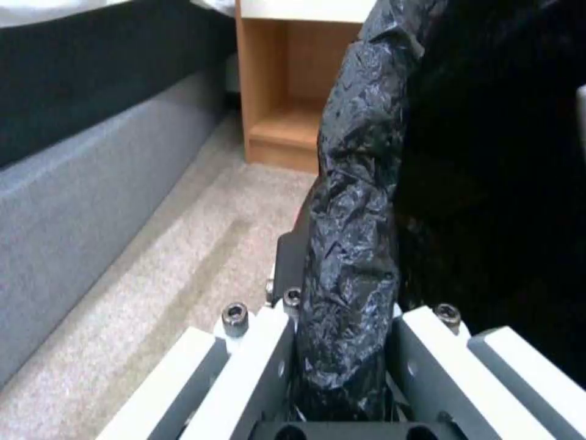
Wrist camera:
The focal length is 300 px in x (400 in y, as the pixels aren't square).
Depth of point (331, 32) from the viewer? (Unit: millimetres) 903 mm.
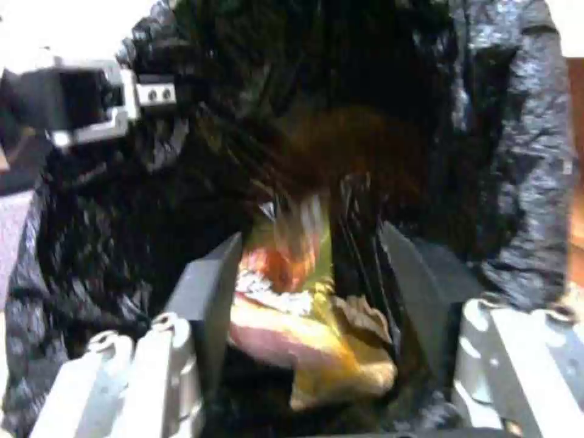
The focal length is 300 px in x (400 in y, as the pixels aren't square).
Depth of point (89, 62) from the viewer? (Unit: millimetres) 181 mm.
